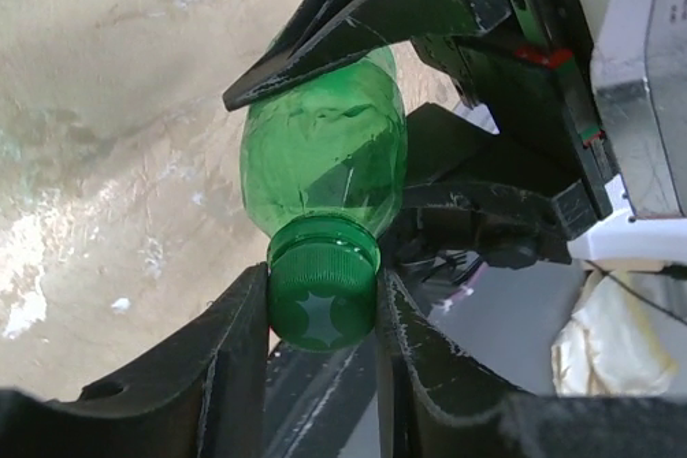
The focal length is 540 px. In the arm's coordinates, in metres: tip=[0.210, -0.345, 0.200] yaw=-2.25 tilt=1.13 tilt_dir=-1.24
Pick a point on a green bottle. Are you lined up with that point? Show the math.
Green bottle: at (322, 163)
Where the gripper would land if lowered vertically: (57, 243)
Offset right in the picture: about 0.011 m
Offset up in the picture: about 0.032 m
Picture right, in the arm's axes = (cos(yaw), sin(yaw)) = (cos(-2.25), sin(-2.25)) = (-0.628, -0.778)
Picture up, in the arm's axes = (-sin(yaw), cos(yaw)) = (0.778, -0.628)
Move = offset right * picture right + offset up * picture up = 0.011 * (-0.628, -0.778) + 0.032 * (0.778, -0.628) = (0.018, -0.029) m
Goal = tip + move = (0.210, -0.345) + (0.018, -0.029) = (0.228, -0.374) m
Length of the move = sqrt(0.018^2 + (-0.029)^2) = 0.034 m
Lined up (within 0.02 m)? 0.034 >= 0.02, so no
